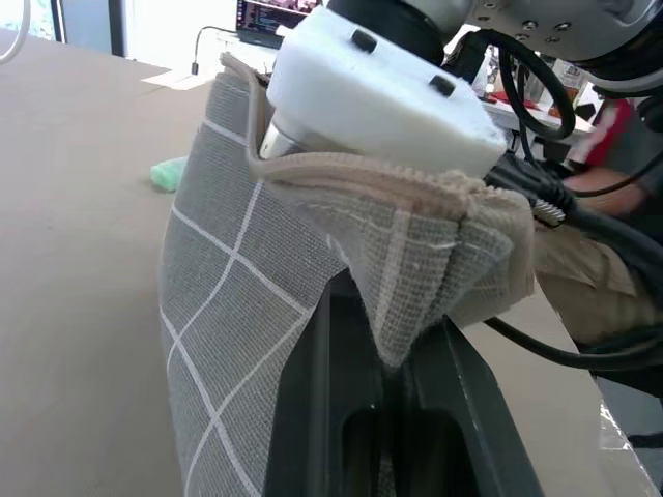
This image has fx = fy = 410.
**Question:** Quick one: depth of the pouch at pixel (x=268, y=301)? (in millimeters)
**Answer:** 116 millimetres

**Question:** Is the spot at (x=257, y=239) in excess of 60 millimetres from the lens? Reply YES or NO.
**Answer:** YES

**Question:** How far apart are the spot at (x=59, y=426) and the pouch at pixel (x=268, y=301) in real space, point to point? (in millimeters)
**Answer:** 87 millimetres

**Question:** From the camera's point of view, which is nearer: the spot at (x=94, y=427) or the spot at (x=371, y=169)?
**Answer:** the spot at (x=371, y=169)

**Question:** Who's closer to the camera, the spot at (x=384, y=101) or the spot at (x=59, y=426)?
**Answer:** the spot at (x=384, y=101)

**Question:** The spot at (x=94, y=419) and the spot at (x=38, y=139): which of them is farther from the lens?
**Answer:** the spot at (x=38, y=139)

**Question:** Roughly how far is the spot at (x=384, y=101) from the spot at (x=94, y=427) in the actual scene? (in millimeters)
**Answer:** 141 millimetres

